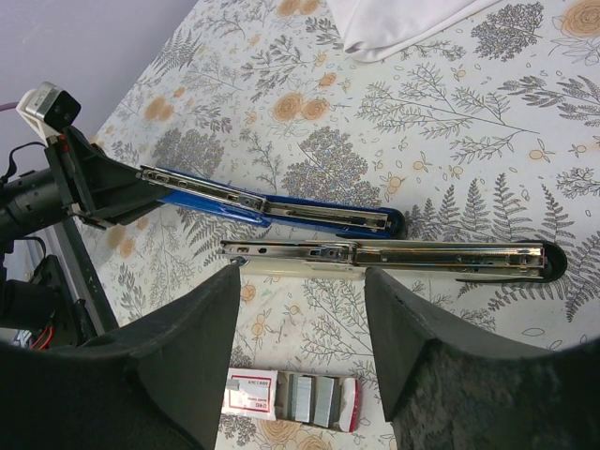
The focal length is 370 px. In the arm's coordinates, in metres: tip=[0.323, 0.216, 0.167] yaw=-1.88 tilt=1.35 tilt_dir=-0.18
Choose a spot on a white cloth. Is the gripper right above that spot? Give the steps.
White cloth: at (376, 28)
Going straight down, the gripper lands at: (409, 333)
Gap right in the image ≈ 0.013 m (measured in the arm's xy plane; from this camera angle, the point appears left of the landing spot)
Gap up in the image ≈ 0.296 m
Image right, in the arm's axes = (cos(yaw), sin(yaw)) = (cos(-1.88), sin(-1.88)) = (-0.304, -0.953)
Image up, in the arm's axes = (-sin(yaw), cos(yaw)) = (0.953, -0.304)
Move = gap right * image right + gap up * image up = 0.013 * (-0.304, -0.953) + 0.296 * (0.953, -0.304) = (0.278, -0.102) m
Goal = tip + move = (0.323, 0.216) + (0.278, -0.102) = (0.601, 0.114) m
Length of the move = sqrt(0.278^2 + (-0.102)^2) = 0.296 m
Lined up (within 0.02 m)? 0.296 >= 0.02, so no
